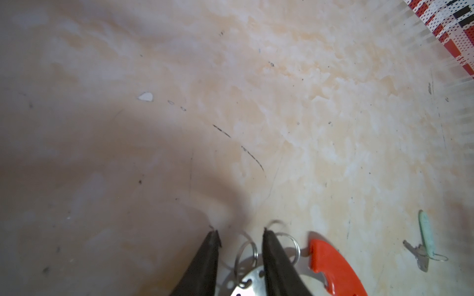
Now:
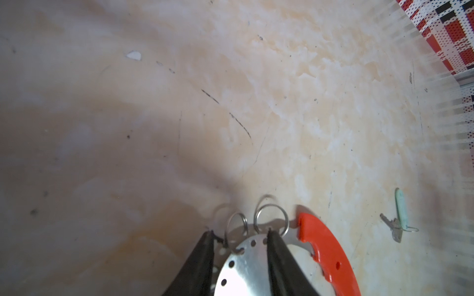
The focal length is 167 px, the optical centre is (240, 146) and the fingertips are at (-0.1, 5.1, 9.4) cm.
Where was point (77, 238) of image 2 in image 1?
[88, 294]
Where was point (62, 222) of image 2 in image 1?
[73, 278]
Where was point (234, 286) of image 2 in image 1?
out of view
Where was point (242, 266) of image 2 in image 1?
out of view
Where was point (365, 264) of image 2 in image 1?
out of view
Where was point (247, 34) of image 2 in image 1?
[258, 62]
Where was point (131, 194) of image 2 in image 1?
[142, 242]
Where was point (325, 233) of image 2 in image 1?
[340, 261]
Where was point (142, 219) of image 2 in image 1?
[153, 268]
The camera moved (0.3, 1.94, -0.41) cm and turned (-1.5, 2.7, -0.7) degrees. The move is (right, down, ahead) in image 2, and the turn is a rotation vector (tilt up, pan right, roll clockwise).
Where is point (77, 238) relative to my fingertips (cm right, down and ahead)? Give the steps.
Same point in image 1: (88, 294)
Lens distortion: small
Corrected for the turn = (88, 294) rotated by (1.5, -2.7, 0.7) degrees = (75, 291)
Disparity in y = 291 - 238 = 53 px
Pixels from centre = 291 - 146 = 145 px
Depth = (focal length · move down - pixels from centre · move ahead) / disparity = (167 · 1.94 - 145 · (-0.41)) / 53 = (323.98 - (-59.45)) / 53 = 383.43 / 53 = 7.2 cm
Right of the camera ≈ -7.1 cm
Down from the camera ≈ 3.7 cm
From the fingertips = (right, down, depth) - fingertips = (-7.1, 3.7, 7.2) - (-0.1, 5.1, 9.4) = (-7.0, -1.4, -2.2) cm
Between the fingers? no
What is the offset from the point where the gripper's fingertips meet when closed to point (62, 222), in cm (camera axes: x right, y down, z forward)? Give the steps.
Same point in image 1: (73, 278)
Lens distortion: small
Corrected for the turn = (73, 278) rotated by (1.5, -2.7, 0.7) degrees = (59, 275)
Disparity in y = 275 - 222 = 53 px
Pixels from centre = 275 - 146 = 129 px
Depth = (focal length · move down - pixels from centre · move ahead) / disparity = (167 · 1.94 - 129 · (-0.41)) / 53 = (323.98 - (-52.89)) / 53 = 376.87 / 53 = 7.1 cm
Right of the camera ≈ -7.6 cm
Down from the camera ≈ 3.0 cm
From the fingertips = (right, down, depth) - fingertips = (-7.6, 3.0, 7.1) - (-0.1, 5.1, 9.4) = (-7.5, -2.1, -2.3) cm
Between the fingers? no
